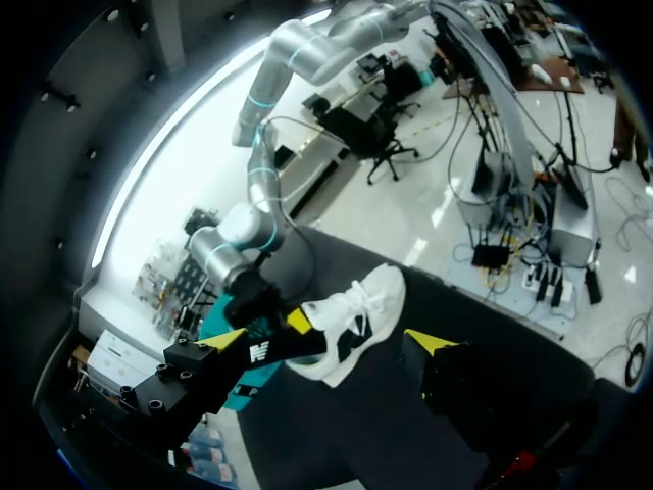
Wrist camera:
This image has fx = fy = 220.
[request] I want to know how far the spot at pixel (345, 91) is from the camera.
[reply] Somewhere near 3.12 m.
[request] Depth of the spot at pixel (350, 206) from the viewer?
[reply] Roughly 2.42 m.
[request] The spot at pixel (211, 83) — depth?
[reply] I'd say 2.03 m.
[request] From the camera's point of view, is the spot at pixel (198, 277) more than 5 m away? Answer yes or no.
[reply] No
[request] How far does the camera sit from the spot at pixel (420, 125)?
[reply] Depth: 2.30 m.
